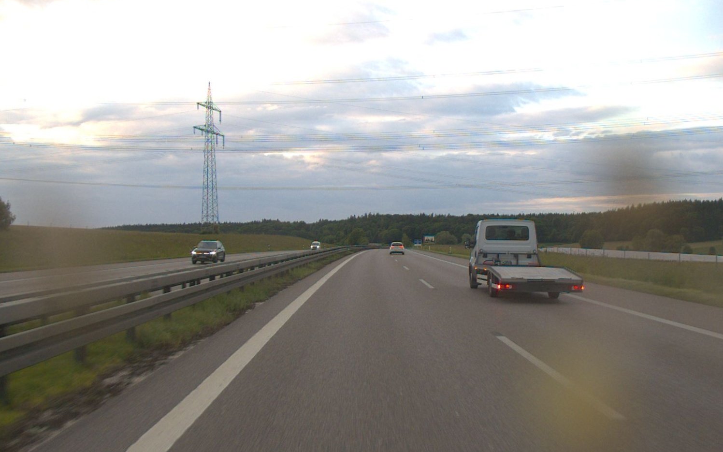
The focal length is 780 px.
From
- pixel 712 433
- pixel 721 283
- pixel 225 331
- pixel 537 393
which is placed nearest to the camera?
pixel 712 433

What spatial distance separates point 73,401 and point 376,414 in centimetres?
292

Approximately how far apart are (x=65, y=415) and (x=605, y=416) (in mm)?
4762

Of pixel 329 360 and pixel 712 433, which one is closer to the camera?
pixel 712 433

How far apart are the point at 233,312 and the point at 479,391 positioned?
30.9 feet

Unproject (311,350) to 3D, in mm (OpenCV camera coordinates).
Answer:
(-681, 1642, 10788)

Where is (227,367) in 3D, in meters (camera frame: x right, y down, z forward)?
(-1.60, 1.61, 9.35)

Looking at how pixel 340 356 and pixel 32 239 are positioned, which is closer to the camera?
pixel 340 356

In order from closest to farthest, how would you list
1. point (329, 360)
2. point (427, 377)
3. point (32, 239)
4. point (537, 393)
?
point (537, 393) < point (427, 377) < point (329, 360) < point (32, 239)

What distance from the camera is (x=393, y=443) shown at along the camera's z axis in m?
5.88

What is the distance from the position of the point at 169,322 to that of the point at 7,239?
5016cm

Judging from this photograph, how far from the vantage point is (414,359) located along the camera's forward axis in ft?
33.2

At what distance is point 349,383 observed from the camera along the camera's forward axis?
8.31 metres

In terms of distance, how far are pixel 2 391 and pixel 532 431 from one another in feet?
15.2

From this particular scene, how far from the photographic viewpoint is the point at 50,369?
8.49m

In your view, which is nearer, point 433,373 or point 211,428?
point 211,428

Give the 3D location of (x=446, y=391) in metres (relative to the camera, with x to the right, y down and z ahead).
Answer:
(0.87, 1.60, 7.86)

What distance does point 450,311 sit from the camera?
56.5ft

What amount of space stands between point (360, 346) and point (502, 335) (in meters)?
2.69

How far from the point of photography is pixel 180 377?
872 cm

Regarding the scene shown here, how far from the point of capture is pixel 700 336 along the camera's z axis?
1296 cm

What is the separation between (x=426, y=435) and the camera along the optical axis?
6.09 metres

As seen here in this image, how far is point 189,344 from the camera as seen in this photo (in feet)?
37.4
